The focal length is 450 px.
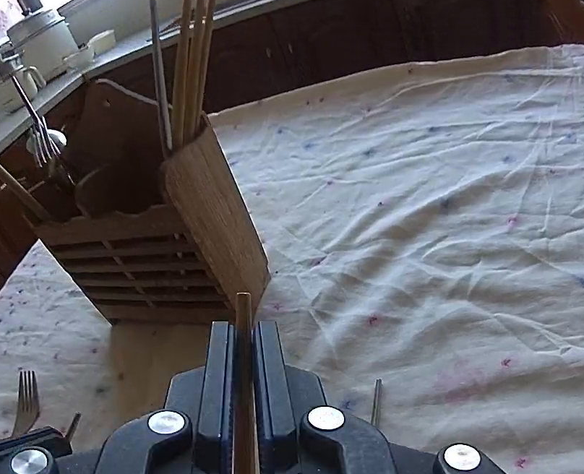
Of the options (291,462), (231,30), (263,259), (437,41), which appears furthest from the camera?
(231,30)

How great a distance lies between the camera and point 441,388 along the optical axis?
0.768 ft

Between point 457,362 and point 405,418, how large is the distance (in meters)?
0.045

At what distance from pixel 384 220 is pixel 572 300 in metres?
0.166

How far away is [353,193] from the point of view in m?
0.400

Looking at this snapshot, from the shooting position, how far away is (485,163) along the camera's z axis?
1.212 ft

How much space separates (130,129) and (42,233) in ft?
0.346

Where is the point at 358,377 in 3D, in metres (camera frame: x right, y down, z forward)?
(0.041, 0.085, 0.259)

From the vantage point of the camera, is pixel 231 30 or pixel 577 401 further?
pixel 231 30

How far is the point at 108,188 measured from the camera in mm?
281

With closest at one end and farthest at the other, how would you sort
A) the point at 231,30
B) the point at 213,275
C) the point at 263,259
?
the point at 213,275 < the point at 263,259 < the point at 231,30

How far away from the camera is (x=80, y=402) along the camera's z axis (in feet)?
0.990

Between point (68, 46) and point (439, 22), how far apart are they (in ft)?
4.775

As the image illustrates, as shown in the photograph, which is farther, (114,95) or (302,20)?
(302,20)

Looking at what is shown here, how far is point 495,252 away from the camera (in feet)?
0.961

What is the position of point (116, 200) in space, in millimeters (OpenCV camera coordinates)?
(-119, -24, 285)

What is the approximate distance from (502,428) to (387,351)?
0.090 metres

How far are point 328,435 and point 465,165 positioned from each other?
0.350 metres

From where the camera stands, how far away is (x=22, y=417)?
0.302 meters

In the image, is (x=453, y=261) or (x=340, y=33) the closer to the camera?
(x=453, y=261)

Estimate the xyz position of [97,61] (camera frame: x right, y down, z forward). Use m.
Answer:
(-0.719, -0.663, 1.464)

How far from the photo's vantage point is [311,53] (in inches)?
48.10

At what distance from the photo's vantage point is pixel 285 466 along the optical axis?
73mm
